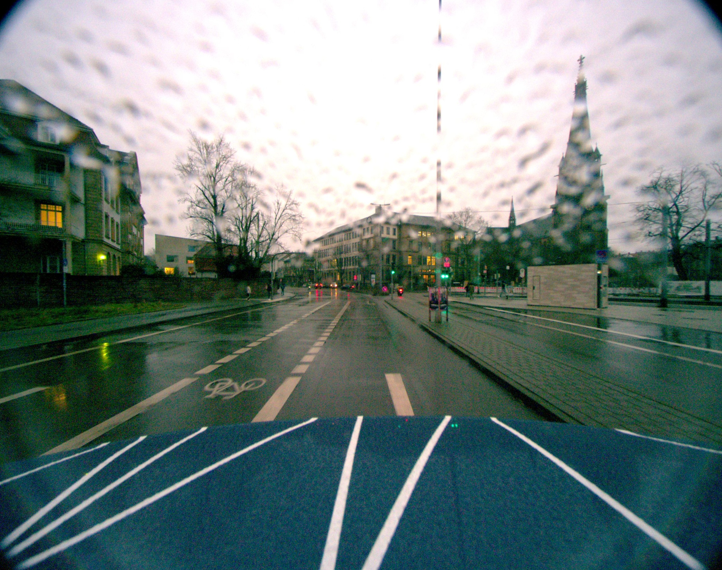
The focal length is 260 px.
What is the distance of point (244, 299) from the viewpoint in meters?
28.1

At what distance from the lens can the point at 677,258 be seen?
1603 inches

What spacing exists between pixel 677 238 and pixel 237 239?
6729 centimetres

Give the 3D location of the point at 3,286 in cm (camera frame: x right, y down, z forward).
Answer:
(-2310, 12, 1678)

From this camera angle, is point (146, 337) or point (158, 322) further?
point (158, 322)

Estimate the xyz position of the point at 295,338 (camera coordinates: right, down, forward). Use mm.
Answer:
(-2142, 1737, 8400)

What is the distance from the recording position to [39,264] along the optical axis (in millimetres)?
26121

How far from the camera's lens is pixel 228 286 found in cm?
2876

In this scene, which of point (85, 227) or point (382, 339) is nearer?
point (382, 339)

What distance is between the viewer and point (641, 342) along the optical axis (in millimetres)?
7615

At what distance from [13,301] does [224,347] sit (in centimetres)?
2130

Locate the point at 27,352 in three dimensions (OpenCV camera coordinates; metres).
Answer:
(-8.93, 1.80, 6.95)

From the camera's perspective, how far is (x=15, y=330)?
9.07m

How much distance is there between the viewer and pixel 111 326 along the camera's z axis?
10.6m

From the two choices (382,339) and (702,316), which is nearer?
(382,339)

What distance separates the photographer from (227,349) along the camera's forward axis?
7.15 meters

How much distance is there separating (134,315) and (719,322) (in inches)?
1077

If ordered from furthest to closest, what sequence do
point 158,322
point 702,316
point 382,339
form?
1. point 702,316
2. point 158,322
3. point 382,339

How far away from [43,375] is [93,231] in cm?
3288

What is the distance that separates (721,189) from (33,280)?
264 ft

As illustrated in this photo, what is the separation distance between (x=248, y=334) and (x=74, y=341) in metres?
5.11

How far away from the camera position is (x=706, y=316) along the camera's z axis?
43.1ft

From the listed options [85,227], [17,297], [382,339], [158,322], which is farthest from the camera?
[85,227]
